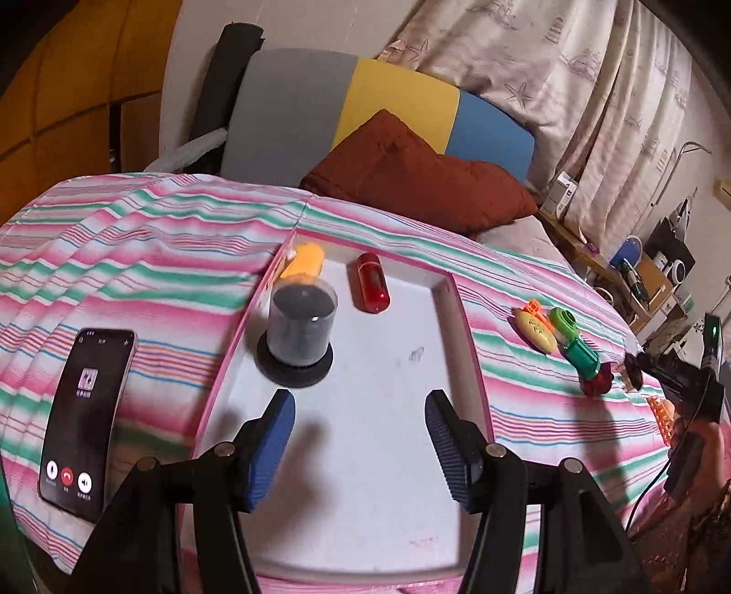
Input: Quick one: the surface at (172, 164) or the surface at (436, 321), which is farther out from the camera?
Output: The surface at (172, 164).
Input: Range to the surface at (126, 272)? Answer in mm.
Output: Approximately 219 mm.
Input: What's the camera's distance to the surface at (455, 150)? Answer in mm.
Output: Approximately 823 mm.
